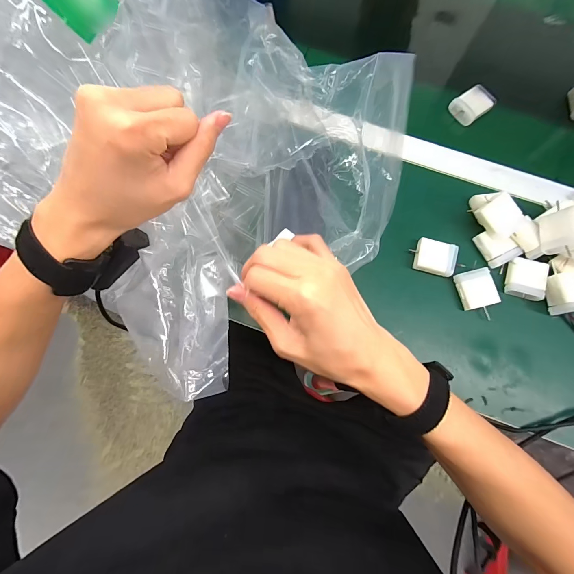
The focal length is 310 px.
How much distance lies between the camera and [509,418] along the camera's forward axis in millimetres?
370

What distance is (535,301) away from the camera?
397 mm

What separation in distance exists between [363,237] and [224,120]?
0.553 ft

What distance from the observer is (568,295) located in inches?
14.29

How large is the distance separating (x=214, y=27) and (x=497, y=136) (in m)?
0.87

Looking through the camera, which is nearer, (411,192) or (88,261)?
(88,261)

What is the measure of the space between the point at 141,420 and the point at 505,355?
3.586 ft

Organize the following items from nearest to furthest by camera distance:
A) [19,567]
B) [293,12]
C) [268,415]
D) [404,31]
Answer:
[19,567] → [268,415] → [404,31] → [293,12]

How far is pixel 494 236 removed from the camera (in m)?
0.39

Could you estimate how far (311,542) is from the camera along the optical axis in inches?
11.37

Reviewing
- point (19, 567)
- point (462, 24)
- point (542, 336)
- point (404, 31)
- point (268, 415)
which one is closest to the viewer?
point (19, 567)

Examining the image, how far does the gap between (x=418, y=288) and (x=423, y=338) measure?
65 mm

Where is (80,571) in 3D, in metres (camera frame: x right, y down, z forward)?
(-0.140, 0.192, 0.209)

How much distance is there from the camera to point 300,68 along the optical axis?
31.1cm

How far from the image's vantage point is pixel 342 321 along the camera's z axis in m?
0.23

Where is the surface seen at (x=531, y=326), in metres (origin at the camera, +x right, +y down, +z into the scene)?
(0.306, 0.049, 0.386)

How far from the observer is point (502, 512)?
249 millimetres

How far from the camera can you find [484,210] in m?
0.39

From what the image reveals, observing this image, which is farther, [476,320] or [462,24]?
[462,24]

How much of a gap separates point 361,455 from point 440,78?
1.87 m

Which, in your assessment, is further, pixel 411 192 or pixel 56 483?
pixel 56 483

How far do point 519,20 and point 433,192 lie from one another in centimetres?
143.5

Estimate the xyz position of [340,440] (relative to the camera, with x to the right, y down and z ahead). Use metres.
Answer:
(0.089, 0.258, 0.517)
